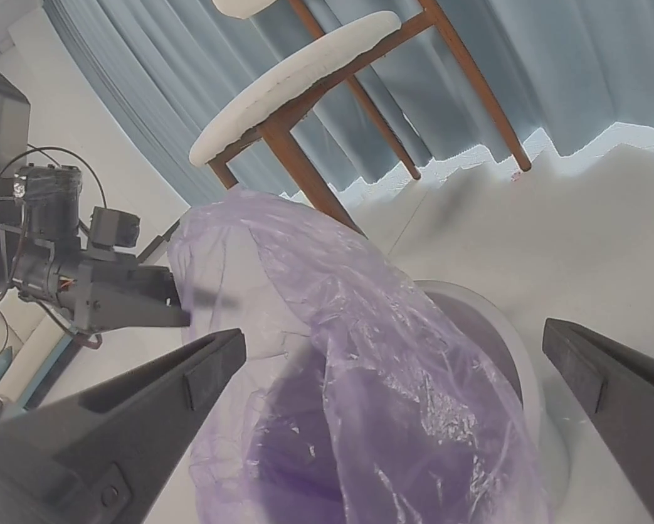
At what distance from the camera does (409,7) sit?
1.501ft

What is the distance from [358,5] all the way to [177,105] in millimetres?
1339

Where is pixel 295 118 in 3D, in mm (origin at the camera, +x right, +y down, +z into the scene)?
(-43, -168, 367)

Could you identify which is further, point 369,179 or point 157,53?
point 157,53

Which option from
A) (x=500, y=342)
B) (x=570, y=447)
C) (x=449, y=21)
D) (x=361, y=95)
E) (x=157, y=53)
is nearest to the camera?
(x=500, y=342)

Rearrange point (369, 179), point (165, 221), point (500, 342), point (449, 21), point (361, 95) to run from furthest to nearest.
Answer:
1. point (165, 221)
2. point (369, 179)
3. point (361, 95)
4. point (449, 21)
5. point (500, 342)

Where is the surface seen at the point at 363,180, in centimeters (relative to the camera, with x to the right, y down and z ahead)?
(11.2, -25.2, 99.2)

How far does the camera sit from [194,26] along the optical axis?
0.913 meters

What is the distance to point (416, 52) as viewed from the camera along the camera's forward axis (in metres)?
0.604

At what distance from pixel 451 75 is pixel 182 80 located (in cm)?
127.3

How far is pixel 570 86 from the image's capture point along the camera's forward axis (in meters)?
0.405

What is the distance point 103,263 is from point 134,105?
2456mm

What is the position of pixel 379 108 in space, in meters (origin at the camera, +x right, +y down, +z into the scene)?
(0.127, -0.388, 0.761)

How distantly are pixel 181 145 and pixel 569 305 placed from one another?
2276 millimetres

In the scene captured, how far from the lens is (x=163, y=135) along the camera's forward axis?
216.8cm

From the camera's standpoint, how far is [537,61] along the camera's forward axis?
15.38 inches

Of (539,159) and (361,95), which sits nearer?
(539,159)

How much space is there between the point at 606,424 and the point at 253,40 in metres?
1.045

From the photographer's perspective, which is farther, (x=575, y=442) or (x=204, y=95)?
(x=204, y=95)

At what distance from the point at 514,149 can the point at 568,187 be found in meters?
0.145

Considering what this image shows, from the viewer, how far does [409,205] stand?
833mm

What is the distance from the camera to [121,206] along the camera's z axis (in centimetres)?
322.0

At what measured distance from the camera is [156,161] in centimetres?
289.6
